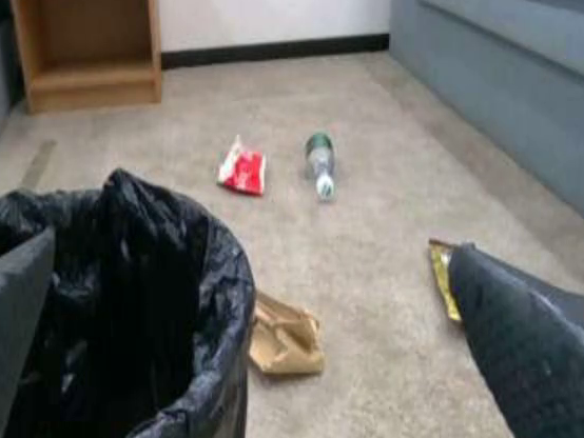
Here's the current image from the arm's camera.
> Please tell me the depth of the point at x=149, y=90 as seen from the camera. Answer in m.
1.54 m
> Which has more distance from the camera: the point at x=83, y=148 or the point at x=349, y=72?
the point at x=349, y=72
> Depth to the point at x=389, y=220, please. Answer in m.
1.01 m
